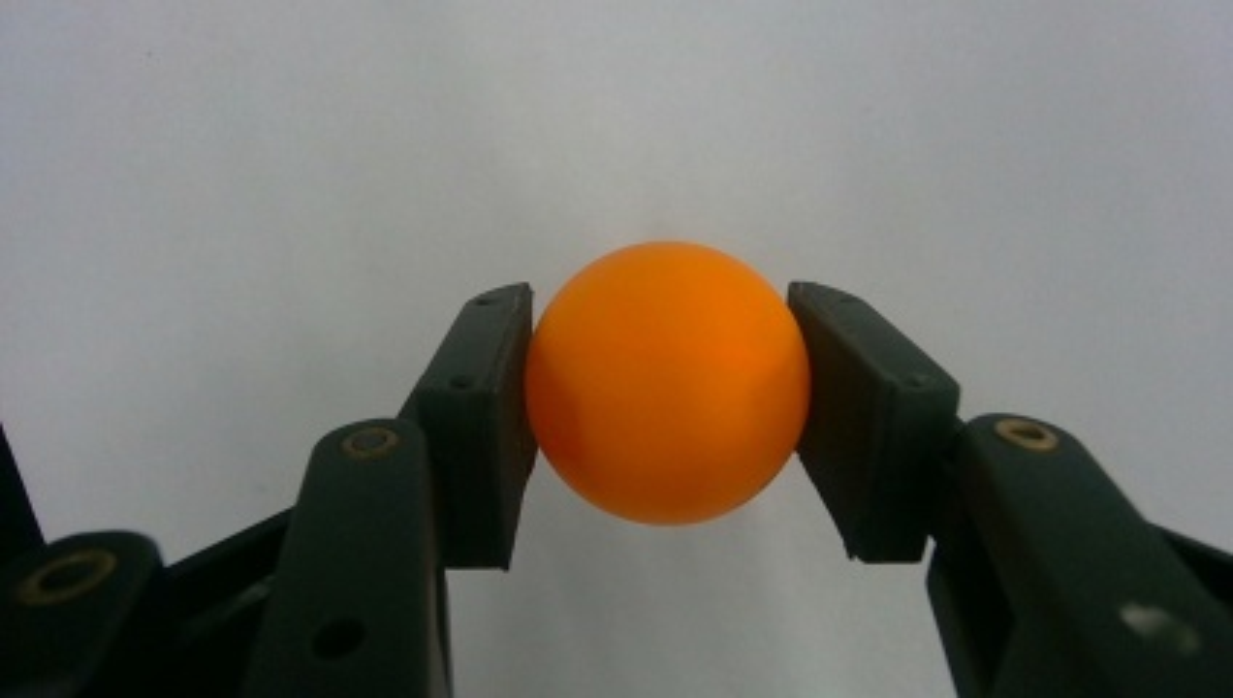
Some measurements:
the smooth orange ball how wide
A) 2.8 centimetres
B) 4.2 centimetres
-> B)
